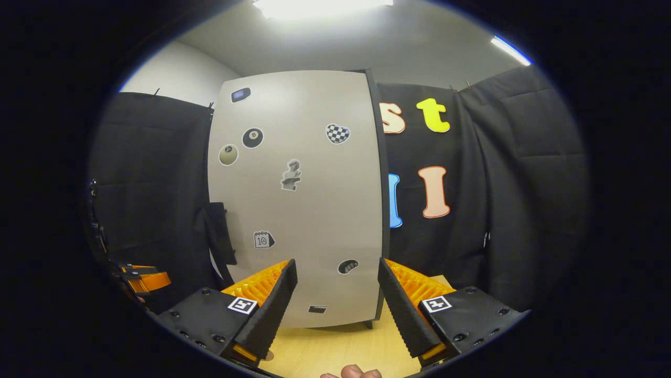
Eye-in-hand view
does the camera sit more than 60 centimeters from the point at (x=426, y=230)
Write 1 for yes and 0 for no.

1

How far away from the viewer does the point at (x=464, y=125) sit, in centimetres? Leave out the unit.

76.7

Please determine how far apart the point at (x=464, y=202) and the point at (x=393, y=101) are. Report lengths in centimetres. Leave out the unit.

80.6

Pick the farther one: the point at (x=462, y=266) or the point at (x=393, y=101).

point at (x=393, y=101)

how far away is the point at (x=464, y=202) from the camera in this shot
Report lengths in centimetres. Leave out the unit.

74.9

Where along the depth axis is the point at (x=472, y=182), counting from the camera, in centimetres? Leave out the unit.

72.4

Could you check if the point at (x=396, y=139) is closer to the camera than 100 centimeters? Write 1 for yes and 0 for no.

1

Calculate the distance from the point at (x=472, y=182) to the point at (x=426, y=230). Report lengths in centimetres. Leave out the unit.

41.4

